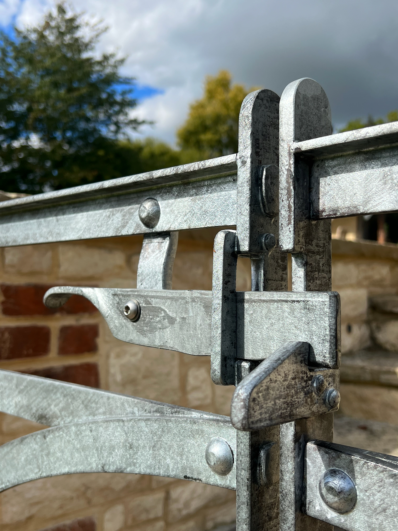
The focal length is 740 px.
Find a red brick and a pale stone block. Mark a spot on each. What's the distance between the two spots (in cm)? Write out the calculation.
Red brick: at (71, 373), depth ≈ 133.6 cm
Pale stone block: at (145, 373), depth ≈ 145.8 cm
Offset across the image ≈ 12.6 cm
Depth offset = 145.8 - 133.6 = 12.2 cm
Straight-line distance = √(offset across the image² + depth offset²) = √(12.6² + 12.2²) = 17.5 cm
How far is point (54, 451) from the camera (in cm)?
78.6
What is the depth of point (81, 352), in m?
1.356
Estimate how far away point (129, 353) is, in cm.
143.1
